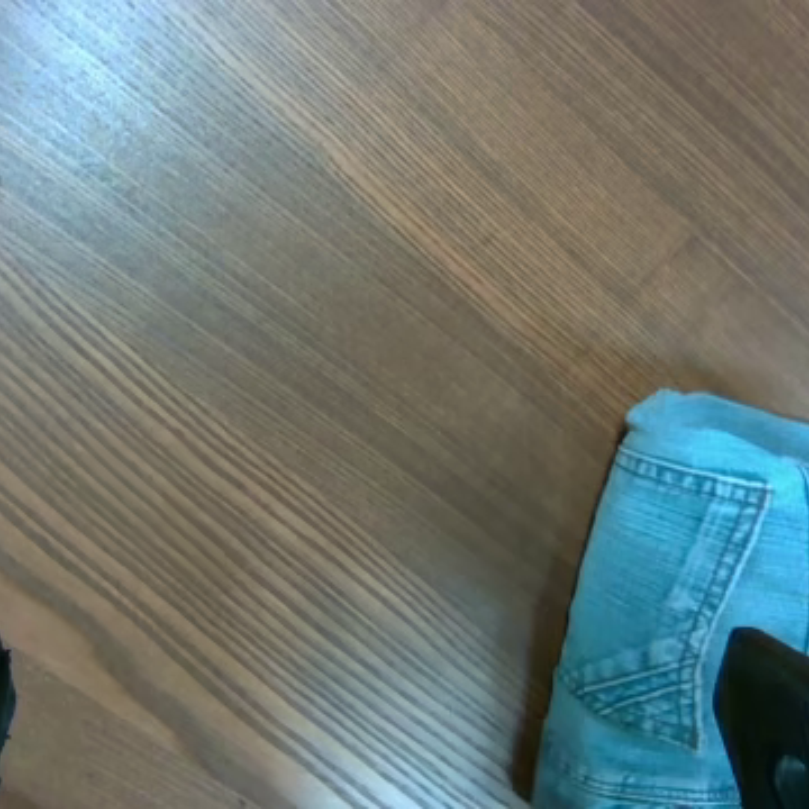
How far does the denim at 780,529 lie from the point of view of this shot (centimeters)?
approximately 32.2 cm
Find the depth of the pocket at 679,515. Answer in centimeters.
approximately 33.4 cm
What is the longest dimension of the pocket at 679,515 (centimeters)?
approximately 12.7 cm
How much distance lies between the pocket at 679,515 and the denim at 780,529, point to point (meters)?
approximately 0.042 m
